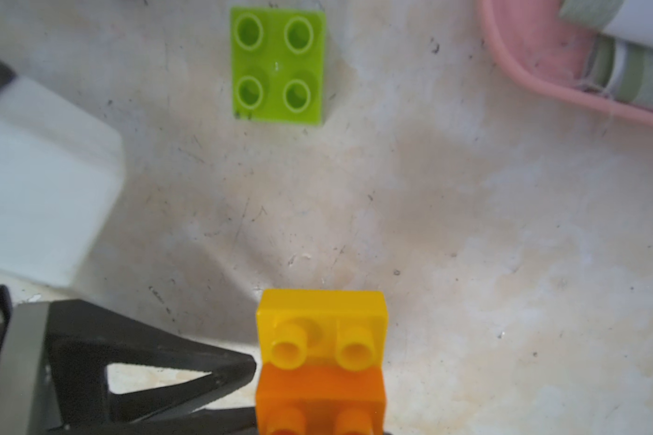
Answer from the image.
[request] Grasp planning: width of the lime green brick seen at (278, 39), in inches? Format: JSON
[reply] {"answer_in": 1.2}
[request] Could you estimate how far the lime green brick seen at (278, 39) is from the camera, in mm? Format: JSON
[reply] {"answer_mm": 106}
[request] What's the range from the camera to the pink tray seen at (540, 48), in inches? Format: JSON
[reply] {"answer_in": 4.3}
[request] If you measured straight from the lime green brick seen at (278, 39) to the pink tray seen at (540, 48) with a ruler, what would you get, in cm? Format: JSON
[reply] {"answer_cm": 9.0}
